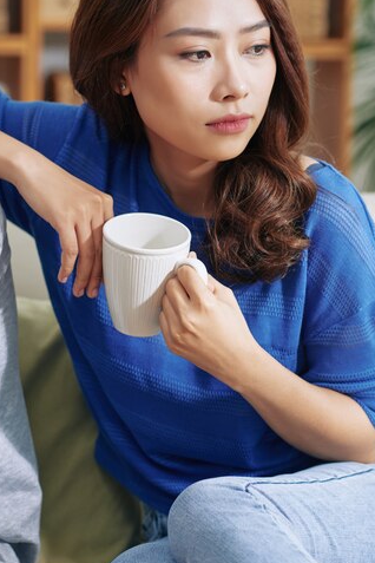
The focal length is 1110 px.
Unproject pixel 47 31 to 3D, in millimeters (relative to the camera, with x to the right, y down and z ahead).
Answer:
(-520, -931, 4108)

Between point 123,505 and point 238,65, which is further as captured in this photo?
point 123,505

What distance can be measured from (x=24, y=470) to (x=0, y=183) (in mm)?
387

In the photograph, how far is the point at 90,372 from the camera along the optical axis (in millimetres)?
1541

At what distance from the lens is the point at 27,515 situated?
1436 millimetres

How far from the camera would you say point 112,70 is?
56.4 inches

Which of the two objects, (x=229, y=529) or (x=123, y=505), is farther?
(x=123, y=505)

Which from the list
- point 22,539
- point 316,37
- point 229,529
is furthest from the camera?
point 316,37

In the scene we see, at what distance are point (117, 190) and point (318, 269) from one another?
0.30 meters

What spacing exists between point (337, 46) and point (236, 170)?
8.54 ft

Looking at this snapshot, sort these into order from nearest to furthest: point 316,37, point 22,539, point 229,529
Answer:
point 229,529
point 22,539
point 316,37

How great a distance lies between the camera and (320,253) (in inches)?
54.0

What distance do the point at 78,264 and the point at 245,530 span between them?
1.23 feet

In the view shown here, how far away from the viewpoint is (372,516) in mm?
1320

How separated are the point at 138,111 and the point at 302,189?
0.26 m

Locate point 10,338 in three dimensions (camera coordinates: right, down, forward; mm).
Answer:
(-229, 73, 1432)

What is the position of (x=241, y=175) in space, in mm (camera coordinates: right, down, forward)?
(69, -136, 1415)

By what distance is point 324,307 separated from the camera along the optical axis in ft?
4.50

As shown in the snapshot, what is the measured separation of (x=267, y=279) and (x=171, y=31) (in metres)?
0.33

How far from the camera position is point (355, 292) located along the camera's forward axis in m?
1.36

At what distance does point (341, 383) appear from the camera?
1.38 m

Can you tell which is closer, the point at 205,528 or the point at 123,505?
the point at 205,528

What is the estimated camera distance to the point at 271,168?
1.41 m
